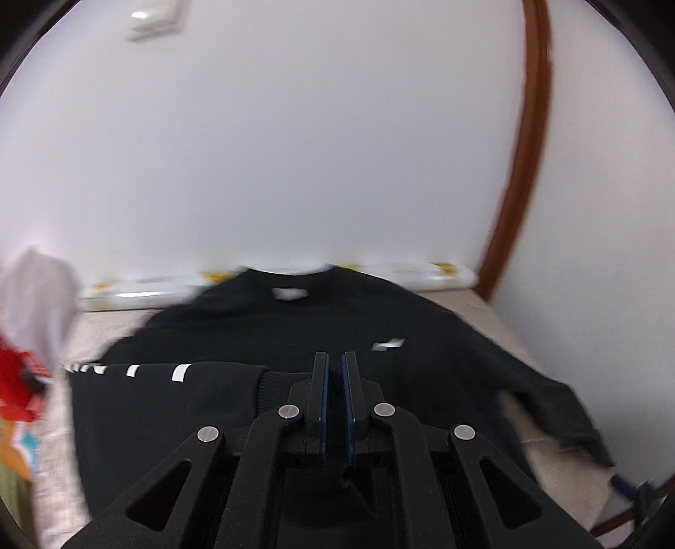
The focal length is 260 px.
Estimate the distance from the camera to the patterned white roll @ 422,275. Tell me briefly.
Depth: 555 mm.

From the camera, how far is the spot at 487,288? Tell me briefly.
About 682 mm from the camera.

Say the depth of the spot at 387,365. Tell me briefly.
Around 344 mm.

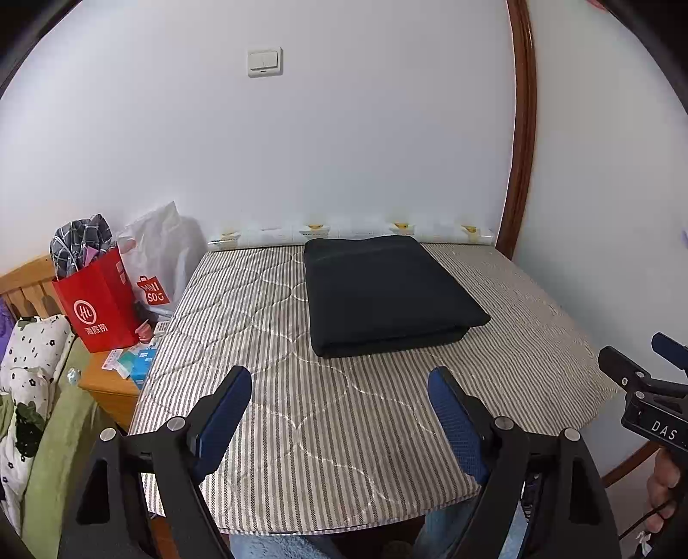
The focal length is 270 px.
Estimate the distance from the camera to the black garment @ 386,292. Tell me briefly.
Depth: 424 mm.

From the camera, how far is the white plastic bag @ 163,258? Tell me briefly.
About 591 mm from the camera.

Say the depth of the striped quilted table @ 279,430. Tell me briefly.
Around 295 mm.

